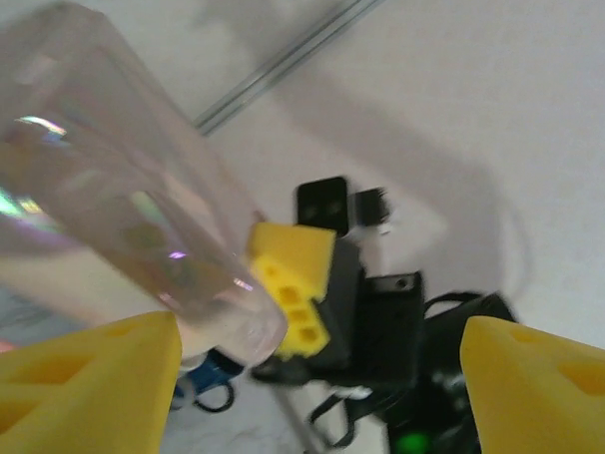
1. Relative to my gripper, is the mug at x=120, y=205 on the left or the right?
Should be left.
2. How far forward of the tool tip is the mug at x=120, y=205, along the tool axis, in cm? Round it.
Approximately 2 cm.
